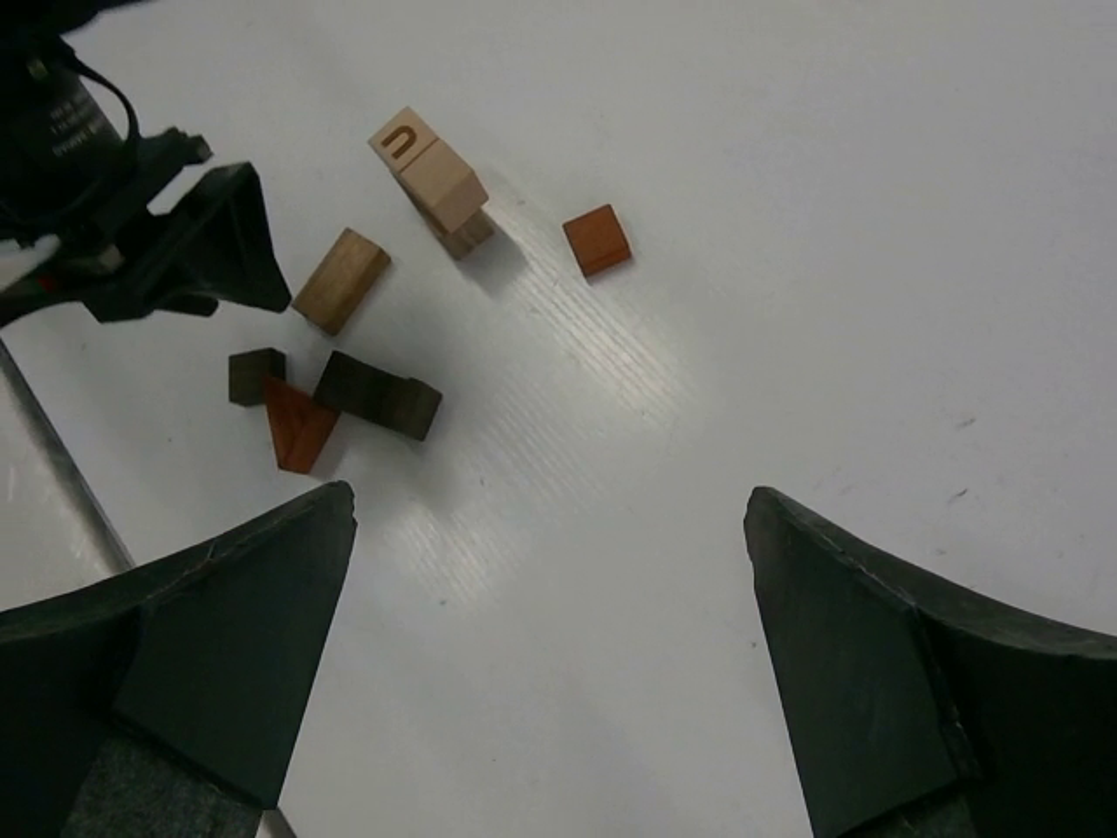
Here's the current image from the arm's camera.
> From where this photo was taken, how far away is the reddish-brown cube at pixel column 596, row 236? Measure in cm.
38.3
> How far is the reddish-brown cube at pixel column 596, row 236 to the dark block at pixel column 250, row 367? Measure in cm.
21.8
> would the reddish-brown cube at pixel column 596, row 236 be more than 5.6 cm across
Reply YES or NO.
NO
